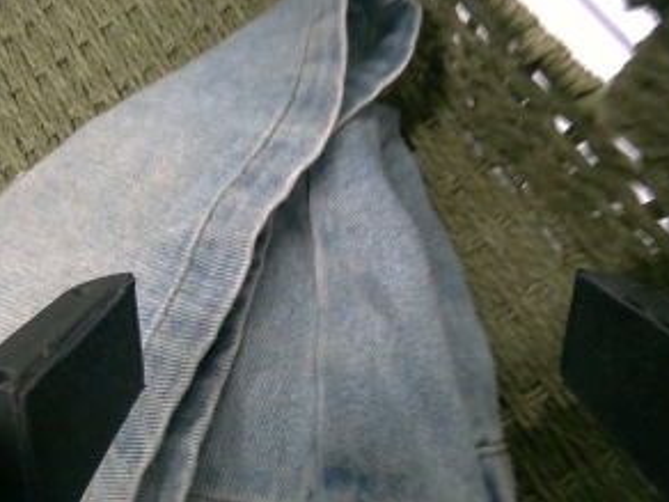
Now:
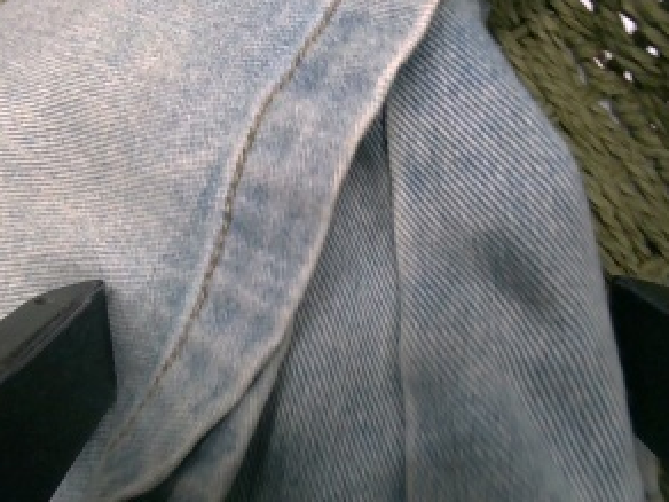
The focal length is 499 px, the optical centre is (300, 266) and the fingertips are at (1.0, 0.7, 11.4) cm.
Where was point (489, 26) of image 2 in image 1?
[398, 126]
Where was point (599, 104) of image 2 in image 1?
[491, 170]
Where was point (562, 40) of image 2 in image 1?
[460, 125]
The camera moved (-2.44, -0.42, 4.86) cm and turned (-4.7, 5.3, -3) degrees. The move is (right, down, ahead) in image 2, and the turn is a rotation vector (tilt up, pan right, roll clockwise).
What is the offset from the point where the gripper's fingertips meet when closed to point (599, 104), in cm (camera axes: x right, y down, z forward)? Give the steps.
Match in image 1: (491, 170)
Lens distortion: small
Corrected for the turn = (491, 170) rotated by (4.7, -5.3, 3) degrees = (448, 139)
Shift in x = 448 - 599 = -151 px
Pixels from centre = 448 - 300 = 148 px
Depth = (focal length × move right - pixels from centre × move ahead) / shift = (499 × (-2.44) - 148 × 4.86) / (-151) = (-1217.56 - 719.28) / (-151) = -1936.84 / (-151) = 12.8 cm
Right of the camera = (x - centre x) × depth / focal length = (599 - 300) × 12.8 / 499 = 7.7 cm
Down from the camera = (y - centre y) × depth / focal length = (104 - 266) × 12.8 / 499 = -4.2 cm
Offset = (right, down, depth) - fingertips = (7.7, -4.2, 12.8) - (1.0, 0.7, 11.4) = (6.7, -4.9, 1.4) cm
Would closing now pinch that exact spot? no
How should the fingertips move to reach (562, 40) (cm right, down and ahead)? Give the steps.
Match in image 1: (460, 125)
Lens distortion: small
Corrected for the turn = (460, 125) rotated by (4.7, -5.3, 3) degrees = (422, 91)
Shift in x = 422 - 562 = -140 px
Pixels from centre = 422 - 300 = 122 px
Depth = (focal length × move right - pixels from centre × move ahead) / shift = (499 × (-2.44) - 122 × 4.86) / (-140) = (-1217.56 - 592.92) / (-140) = -1810.48 / (-140) = 12.9 cm
Right of the camera = (x - centre x) × depth / focal length = (562 - 300) × 12.9 / 499 = 6.8 cm
Down from the camera = (y - centre y) × depth / focal length = (40 - 266) × 12.9 / 499 = -5.8 cm
Offset = (right, down, depth) - fingertips = (6.8, -5.8, 12.9) - (1.0, 0.7, 11.4) = (5.8, -6.5, 1.5) cm
Would closing now pinch that exact spot? no
